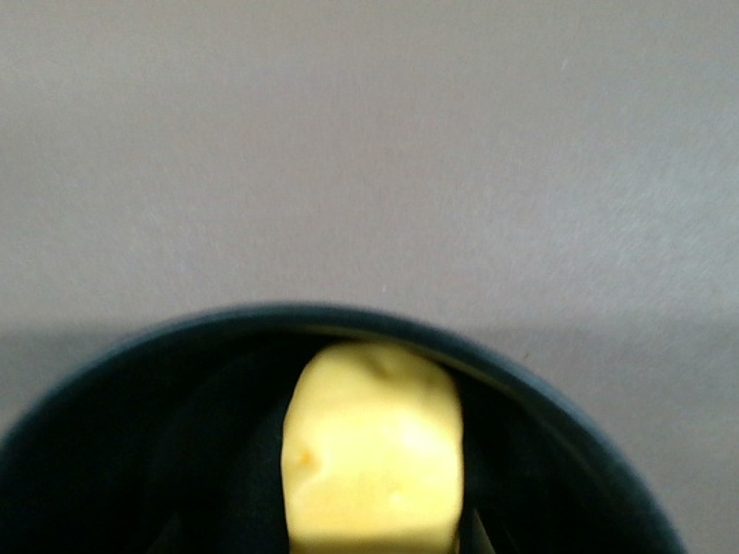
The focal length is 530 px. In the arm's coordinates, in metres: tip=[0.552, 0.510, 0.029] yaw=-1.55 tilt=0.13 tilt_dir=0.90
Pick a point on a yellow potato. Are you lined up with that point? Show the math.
Yellow potato: pixel (371, 472)
Going straight down, the gripper lands at: (328, 523)
Offset right in the image ≈ 0.015 m
Offset up in the image ≈ 0.022 m
Image right, in the arm's axes = (cos(yaw), sin(yaw)) = (cos(-1.55), sin(-1.55)) = (0.021, -1.000)
Image up, in the arm's axes = (-sin(yaw), cos(yaw)) = (1.000, 0.021)
Move = offset right * image right + offset up * image up = 0.015 * (0.021, -1.000) + 0.022 * (1.000, 0.021) = (0.022, -0.015) m
Goal = tip + move = (0.552, 0.510) + (0.022, -0.015) = (0.574, 0.495) m
Distance to move = sqrt(0.022^2 + (-0.015)^2) = 0.027 m
Lined up (within 0.02 m)? 0.027 >= 0.02, so no
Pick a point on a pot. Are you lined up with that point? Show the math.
Pot: pixel (86, 452)
Going straight down, the gripper lands at: (328, 523)
Offset right in the image ≈ -0.067 m
Offset up in the image ≈ 0.026 m
Image right, in the arm's axes = (cos(yaw), sin(yaw)) = (cos(-1.55), sin(-1.55)) = (0.021, -1.000)
Image up, in the arm's axes = (-sin(yaw), cos(yaw)) = (1.000, 0.021)
Move = offset right * image right + offset up * image up = -0.067 * (0.021, -1.000) + 0.026 * (1.000, 0.021) = (0.025, 0.068) m
Goal = tip + move = (0.552, 0.510) + (0.025, 0.068) = (0.577, 0.578) m
Distance to move = sqrt(0.025^2 + 0.068^2) = 0.072 m
Lined up (within 0.02 m)? 0.072 >= 0.02, so no
